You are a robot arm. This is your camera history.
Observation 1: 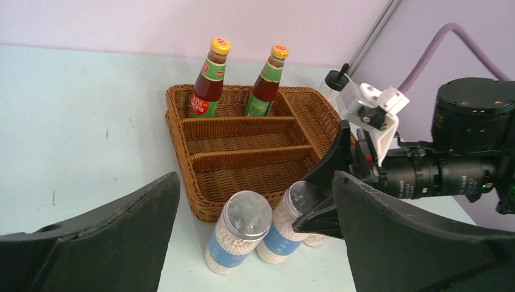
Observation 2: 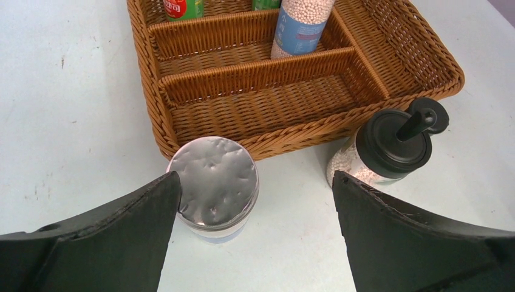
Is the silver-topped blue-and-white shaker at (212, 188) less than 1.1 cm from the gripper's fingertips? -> No.
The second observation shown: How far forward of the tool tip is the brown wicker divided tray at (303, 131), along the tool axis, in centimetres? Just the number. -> 10.9
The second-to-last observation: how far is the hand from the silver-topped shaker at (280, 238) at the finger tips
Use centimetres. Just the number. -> 23.8
